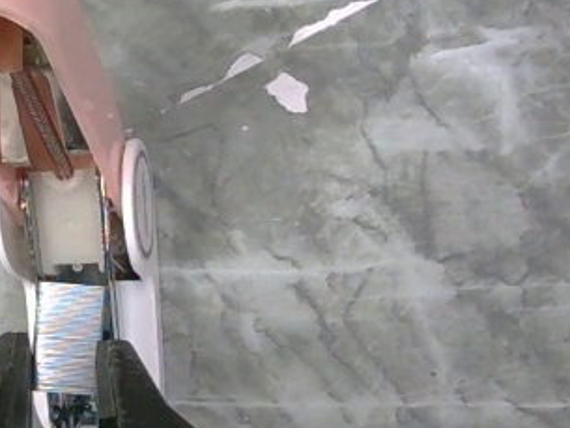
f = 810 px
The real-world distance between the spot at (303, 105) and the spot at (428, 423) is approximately 2.7 in.
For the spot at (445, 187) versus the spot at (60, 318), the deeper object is the spot at (445, 187).
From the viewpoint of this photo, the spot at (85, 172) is 5.6 in away.
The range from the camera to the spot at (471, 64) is 6.6 in.
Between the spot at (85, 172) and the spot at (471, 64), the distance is 3.0 in.
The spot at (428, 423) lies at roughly 6.8 in from the camera.
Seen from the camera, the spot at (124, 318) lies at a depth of 6.2 in.
